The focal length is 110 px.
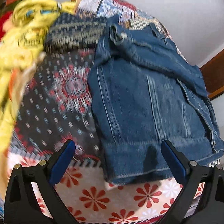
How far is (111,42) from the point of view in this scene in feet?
0.637

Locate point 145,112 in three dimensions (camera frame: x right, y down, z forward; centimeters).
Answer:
(5.1, 0.1, 15.7)

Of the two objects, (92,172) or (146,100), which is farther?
(146,100)

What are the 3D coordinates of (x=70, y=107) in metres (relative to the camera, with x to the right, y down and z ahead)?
(-0.070, -0.008, 0.167)

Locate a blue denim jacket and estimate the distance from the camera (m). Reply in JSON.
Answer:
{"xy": [145, 103], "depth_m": 0.163}

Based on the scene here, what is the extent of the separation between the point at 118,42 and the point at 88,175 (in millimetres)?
243

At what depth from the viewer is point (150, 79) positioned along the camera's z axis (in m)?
0.187

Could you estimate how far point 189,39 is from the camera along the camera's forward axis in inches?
43.25

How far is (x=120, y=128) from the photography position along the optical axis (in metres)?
0.146

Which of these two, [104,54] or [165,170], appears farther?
[104,54]

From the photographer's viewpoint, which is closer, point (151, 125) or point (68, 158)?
point (68, 158)

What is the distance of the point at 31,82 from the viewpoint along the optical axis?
0.524 ft

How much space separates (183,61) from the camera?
1.073ft

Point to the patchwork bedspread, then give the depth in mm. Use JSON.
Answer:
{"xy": [62, 96], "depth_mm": 168}

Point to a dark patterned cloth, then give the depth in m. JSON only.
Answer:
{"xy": [76, 34], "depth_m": 0.217}

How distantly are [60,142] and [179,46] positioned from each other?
6.839 ft

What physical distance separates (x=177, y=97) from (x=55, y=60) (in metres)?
0.273

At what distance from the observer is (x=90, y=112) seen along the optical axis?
17.5 cm

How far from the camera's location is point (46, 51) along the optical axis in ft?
0.696

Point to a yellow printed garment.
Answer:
(5,69)

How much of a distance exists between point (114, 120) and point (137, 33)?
251 millimetres
